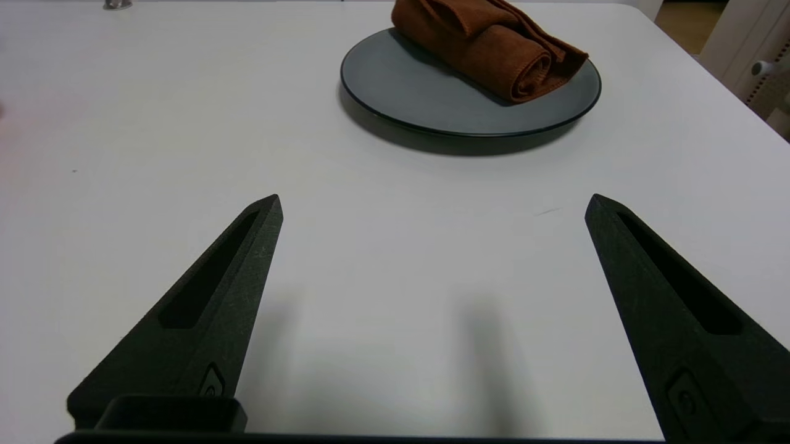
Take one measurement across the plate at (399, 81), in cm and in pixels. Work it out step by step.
Physical span ≈ 21.6 cm
Edges: (340, 69), (590, 109)
Span in the image = √((590 − 340)² + (109 − 69)²) = 253 px
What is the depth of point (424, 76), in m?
0.391
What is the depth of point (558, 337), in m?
0.200
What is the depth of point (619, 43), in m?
0.471
